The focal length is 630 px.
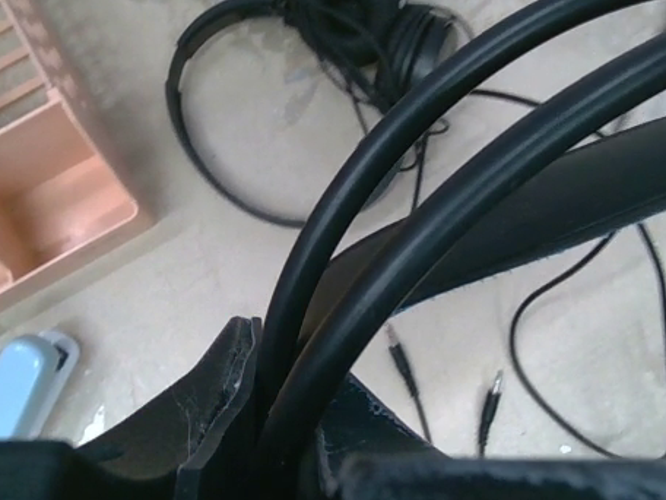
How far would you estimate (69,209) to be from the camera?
0.400m

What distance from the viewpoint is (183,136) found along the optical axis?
15.81 inches

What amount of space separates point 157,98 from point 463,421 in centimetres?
28.8

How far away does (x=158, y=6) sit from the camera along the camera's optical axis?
0.418 meters

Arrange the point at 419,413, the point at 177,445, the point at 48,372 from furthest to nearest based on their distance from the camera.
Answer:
the point at 419,413 > the point at 48,372 > the point at 177,445

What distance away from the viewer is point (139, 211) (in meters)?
0.364

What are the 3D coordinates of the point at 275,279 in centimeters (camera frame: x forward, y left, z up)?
(40.3, 3.7, -1.9)

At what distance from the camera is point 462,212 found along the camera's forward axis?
8.0 cm

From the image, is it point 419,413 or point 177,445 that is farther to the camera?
point 419,413

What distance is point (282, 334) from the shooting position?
0.330ft

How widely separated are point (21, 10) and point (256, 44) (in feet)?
0.475

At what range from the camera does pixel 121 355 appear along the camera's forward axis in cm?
39.5

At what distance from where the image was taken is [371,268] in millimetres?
83

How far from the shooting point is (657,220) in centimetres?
41.5

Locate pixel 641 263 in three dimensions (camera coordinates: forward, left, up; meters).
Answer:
(0.412, -0.200, -0.009)

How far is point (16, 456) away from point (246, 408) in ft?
0.191

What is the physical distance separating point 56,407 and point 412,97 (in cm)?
37.0

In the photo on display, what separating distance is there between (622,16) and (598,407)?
26.2 centimetres

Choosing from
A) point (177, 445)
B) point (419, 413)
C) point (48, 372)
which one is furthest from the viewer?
point (419, 413)

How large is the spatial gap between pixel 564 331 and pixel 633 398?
0.059m

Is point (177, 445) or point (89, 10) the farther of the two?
point (89, 10)

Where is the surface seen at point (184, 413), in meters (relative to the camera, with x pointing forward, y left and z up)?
(0.087, 0.021, -0.022)
